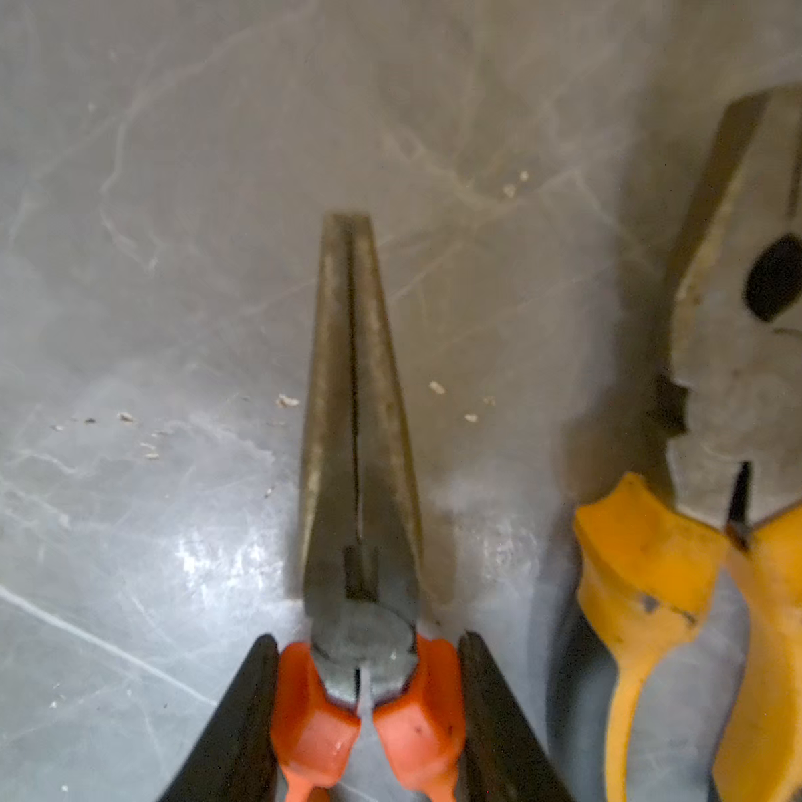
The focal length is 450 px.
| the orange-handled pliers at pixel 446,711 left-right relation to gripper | right |
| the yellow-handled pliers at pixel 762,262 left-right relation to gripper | right |
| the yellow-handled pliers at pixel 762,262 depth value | 6.6 cm |
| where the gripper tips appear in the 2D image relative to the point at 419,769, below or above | above |
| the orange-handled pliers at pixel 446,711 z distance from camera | 7.5 cm |
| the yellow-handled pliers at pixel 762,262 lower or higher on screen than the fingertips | higher |
